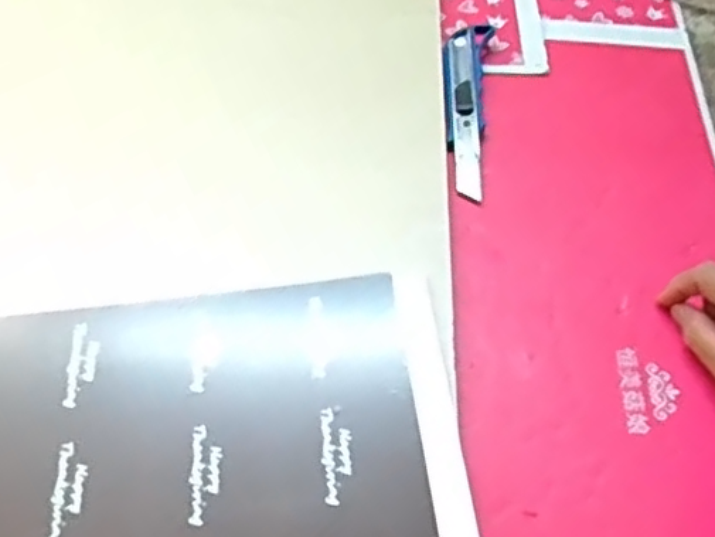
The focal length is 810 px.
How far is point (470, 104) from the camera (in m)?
0.658
